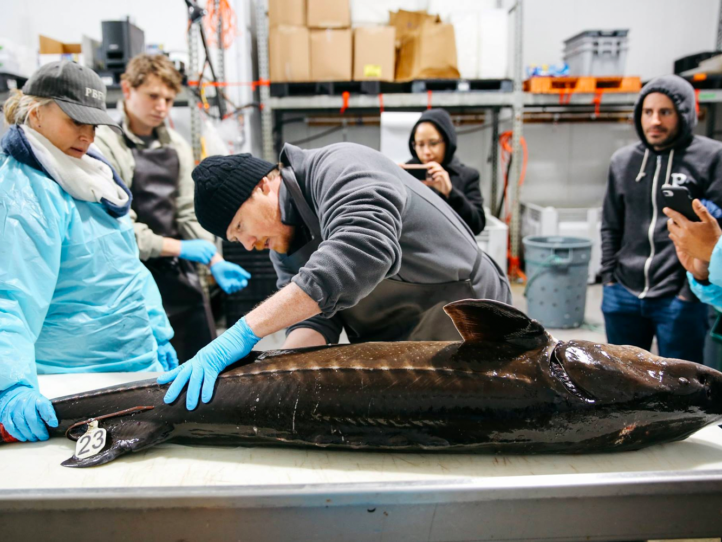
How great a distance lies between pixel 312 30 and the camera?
17.0ft

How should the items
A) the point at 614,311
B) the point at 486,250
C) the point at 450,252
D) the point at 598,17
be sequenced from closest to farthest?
the point at 450,252
the point at 614,311
the point at 486,250
the point at 598,17

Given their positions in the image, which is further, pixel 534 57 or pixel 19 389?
pixel 534 57

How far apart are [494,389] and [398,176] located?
664 millimetres

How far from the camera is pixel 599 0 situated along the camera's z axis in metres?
6.80

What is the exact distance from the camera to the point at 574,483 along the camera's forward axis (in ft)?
3.69

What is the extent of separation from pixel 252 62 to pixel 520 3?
9.58 feet

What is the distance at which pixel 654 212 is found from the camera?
2712 millimetres

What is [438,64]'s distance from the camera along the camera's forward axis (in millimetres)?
5297

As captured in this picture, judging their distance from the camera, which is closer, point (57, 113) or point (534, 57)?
point (57, 113)

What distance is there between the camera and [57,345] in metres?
1.75

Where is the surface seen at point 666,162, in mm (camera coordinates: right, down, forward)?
(1474, -521, 2695)

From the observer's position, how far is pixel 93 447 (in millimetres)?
1341

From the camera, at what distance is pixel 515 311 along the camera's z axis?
1317mm

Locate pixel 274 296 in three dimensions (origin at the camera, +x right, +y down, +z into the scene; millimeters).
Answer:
(-211, 63, 1358)

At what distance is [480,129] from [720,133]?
298 centimetres

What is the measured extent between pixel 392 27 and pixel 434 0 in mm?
1342

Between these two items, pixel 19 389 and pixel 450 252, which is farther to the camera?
pixel 450 252

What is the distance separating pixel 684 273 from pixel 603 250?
16.3 inches

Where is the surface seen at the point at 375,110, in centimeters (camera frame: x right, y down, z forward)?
(16, -187, 649)

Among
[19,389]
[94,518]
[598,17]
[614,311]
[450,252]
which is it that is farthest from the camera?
[598,17]

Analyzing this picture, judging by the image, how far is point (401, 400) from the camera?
1.34 metres

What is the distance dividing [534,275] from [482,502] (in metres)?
3.78
